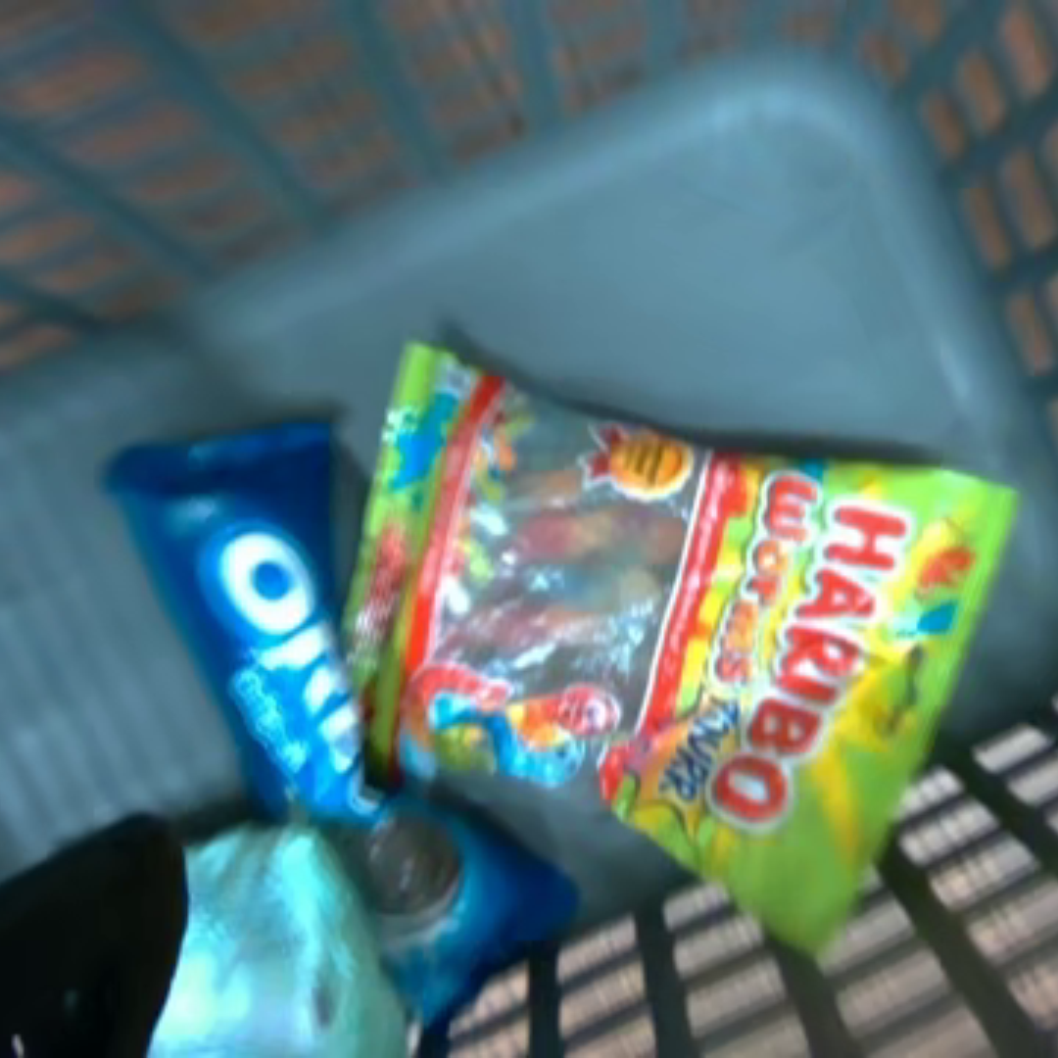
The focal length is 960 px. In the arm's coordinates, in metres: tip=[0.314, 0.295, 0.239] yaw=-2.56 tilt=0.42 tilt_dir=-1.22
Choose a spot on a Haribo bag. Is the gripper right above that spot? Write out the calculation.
Haribo bag: at (662, 618)
Spot straight below the gripper: (595, 617)
Gap right in the picture ≈ 0.020 m
Gap up in the picture ≈ 0.000 m
Picture right, in the arm's axes = (cos(yaw), sin(yaw)) = (cos(-2.56), sin(-2.56)) = (-0.836, -0.549)
Picture up, in the arm's axes = (-sin(yaw), cos(yaw)) = (0.549, -0.836)
Move = gap right × picture right + gap up × picture up = 0.020 × (-0.836, -0.549) + 0.000 × (0.549, -0.836) = (-0.017, -0.011) m
Goal = tip + move = (0.314, 0.295) + (-0.017, -0.011) = (0.297, 0.284) m
Length of the move = √((-0.017)² + (-0.011)²) = 0.02025 m
Lined up (within 0.02 m)? 0.02025 ≥ 0.02, so no
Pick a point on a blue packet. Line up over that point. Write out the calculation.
Blue packet: at (224, 498)
Spot straight below the gripper: (595, 617)
Gap right in the picture ≈ -0.104 m
Gap up in the picture ≈ 0.035 m
Picture right, in the arm's axes = (cos(yaw), sin(yaw)) = (cos(-2.56), sin(-2.56)) = (-0.836, -0.549)
Picture up, in the arm's axes = (-sin(yaw), cos(yaw)) = (0.549, -0.836)
Move = gap right × picture right + gap up × picture up = -0.104 × (-0.836, -0.549) + 0.035 × (0.549, -0.836) = (0.106, 0.028) m
Goal = tip + move = (0.314, 0.295) + (0.106, 0.028) = (0.420, 0.323) m
Length of the move = √(0.106² + 0.028²) = 0.110 m
Lined up before moving (within 0.02 m)? 0.110 ≥ 0.02, so no
